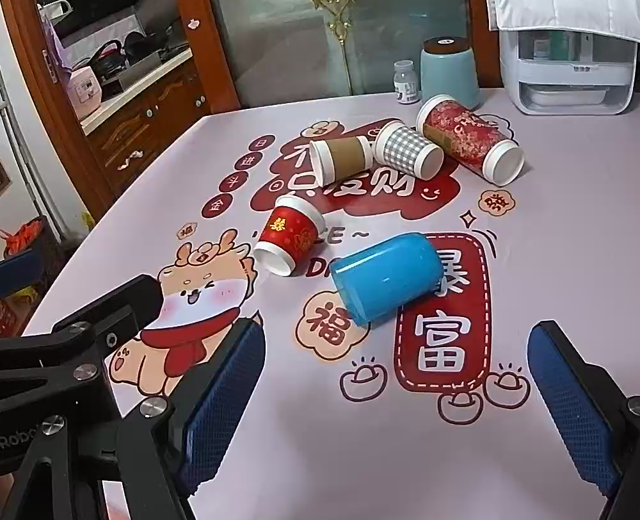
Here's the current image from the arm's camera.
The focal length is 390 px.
(1) Say the depth of the spot at (390, 259). Tell me briefly.
Solution: Depth: 383 mm.
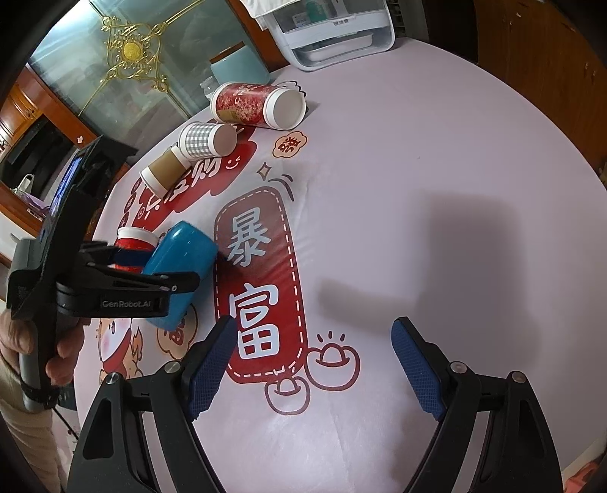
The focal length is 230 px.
(2) Say the depth of the spot at (387, 332). Tell me briefly.
Solution: Depth: 163 mm.
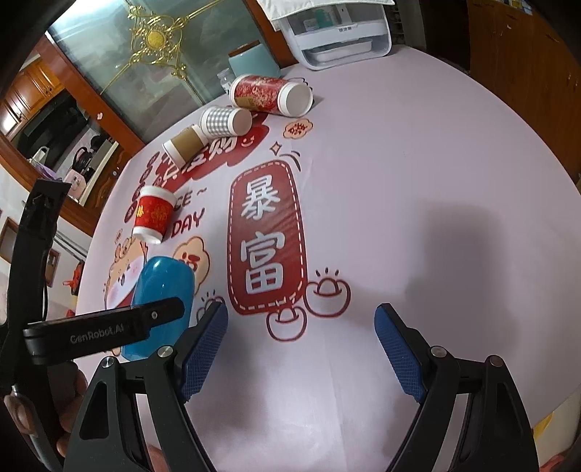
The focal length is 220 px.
(3) Say the depth of the spot at (291, 203). Tell me briefly.
Solution: Depth: 260 mm.
